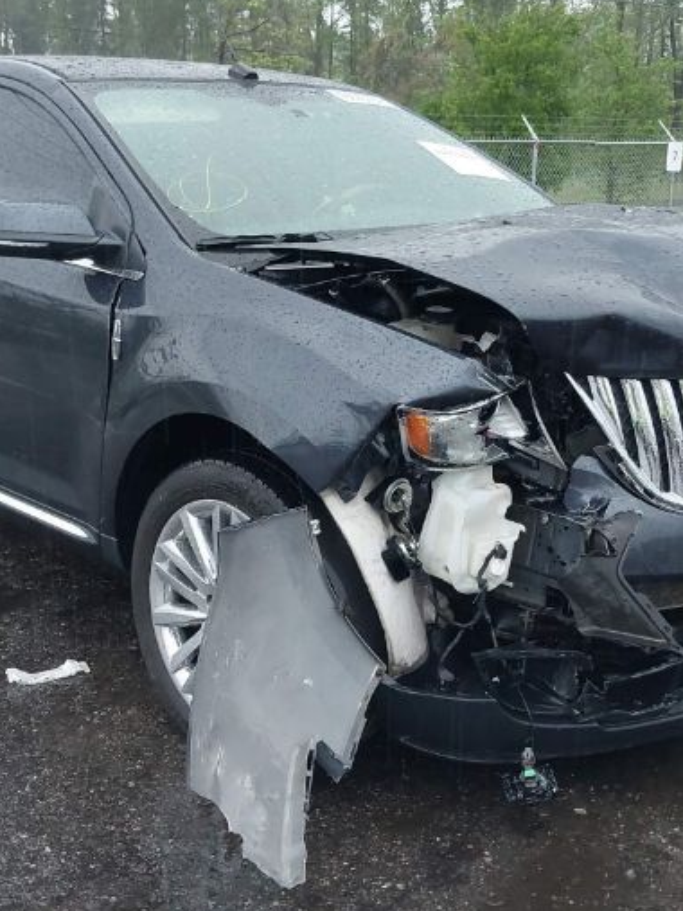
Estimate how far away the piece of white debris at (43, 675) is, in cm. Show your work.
Opposite edges: (5, 679), (89, 667)
Actual size ≈ 26.8 cm
Size in pixels = √((89 - 5)² + (679 - 667)²) = 85 px
Focal length ≈ 1240 px
Depth = focal length · actual size / size in pixels = 1240 · 26.8 / 85 = 391.0 cm
